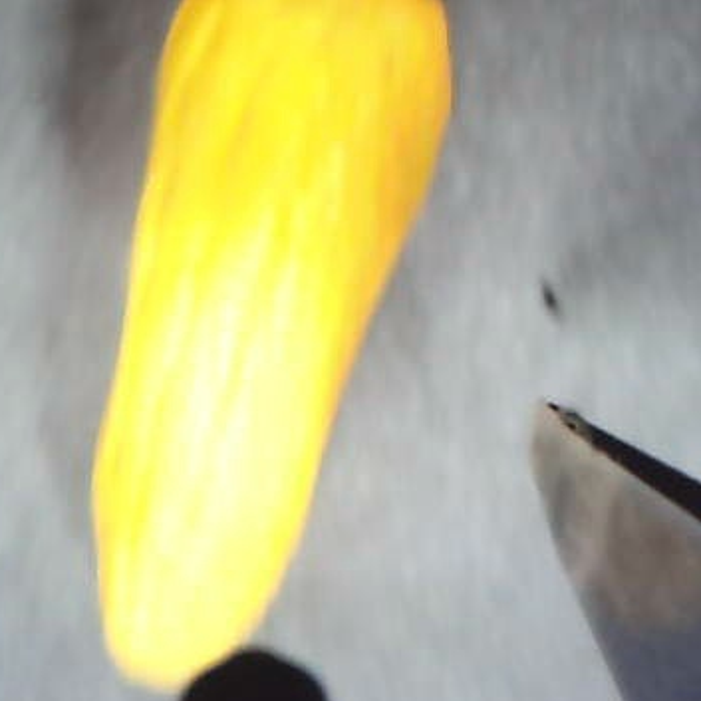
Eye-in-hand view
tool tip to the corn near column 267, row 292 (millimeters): 22
